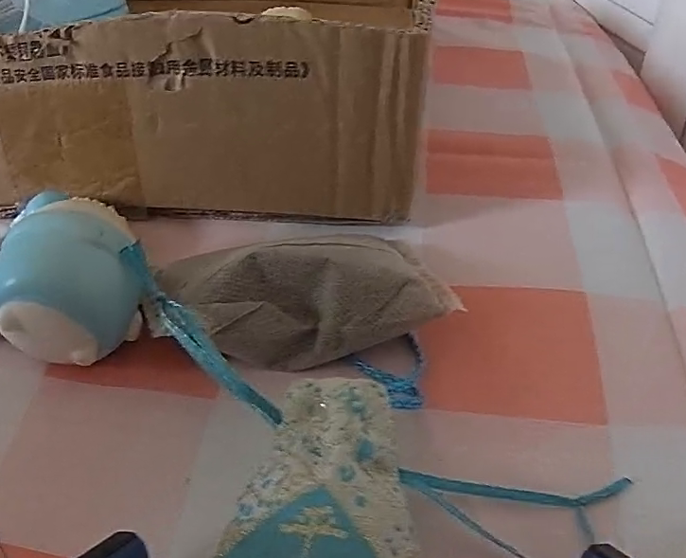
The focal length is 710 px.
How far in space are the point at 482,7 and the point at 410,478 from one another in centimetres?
37.7

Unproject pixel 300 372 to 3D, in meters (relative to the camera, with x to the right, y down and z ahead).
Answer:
(-0.012, 0.026, 0.198)

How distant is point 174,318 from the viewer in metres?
0.186

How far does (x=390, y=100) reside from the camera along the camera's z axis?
0.217m

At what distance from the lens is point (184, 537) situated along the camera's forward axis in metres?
0.156

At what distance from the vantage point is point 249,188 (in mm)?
243

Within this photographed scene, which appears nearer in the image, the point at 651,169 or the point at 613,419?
the point at 613,419

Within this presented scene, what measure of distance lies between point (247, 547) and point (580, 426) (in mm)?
98

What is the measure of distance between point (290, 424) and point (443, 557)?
0.153 feet

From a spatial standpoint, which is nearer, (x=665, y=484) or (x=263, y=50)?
(x=665, y=484)

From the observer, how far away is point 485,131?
0.310m

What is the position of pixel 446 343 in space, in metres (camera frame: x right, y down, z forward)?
(0.030, 0.019, 0.206)

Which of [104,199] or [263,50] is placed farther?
[104,199]

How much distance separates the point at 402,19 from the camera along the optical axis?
0.405m

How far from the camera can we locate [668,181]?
0.287 metres

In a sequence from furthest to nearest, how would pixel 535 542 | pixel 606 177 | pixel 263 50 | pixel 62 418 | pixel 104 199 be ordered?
1. pixel 606 177
2. pixel 104 199
3. pixel 263 50
4. pixel 62 418
5. pixel 535 542

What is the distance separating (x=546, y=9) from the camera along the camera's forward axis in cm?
46.6

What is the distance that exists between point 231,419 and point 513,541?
8.0 cm

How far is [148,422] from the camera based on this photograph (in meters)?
0.183

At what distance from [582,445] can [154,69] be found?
171mm

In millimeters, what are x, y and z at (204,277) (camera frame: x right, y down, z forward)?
(-38, -1, 194)

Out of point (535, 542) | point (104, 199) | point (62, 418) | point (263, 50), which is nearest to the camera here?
point (535, 542)

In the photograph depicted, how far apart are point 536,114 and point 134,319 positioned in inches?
8.71
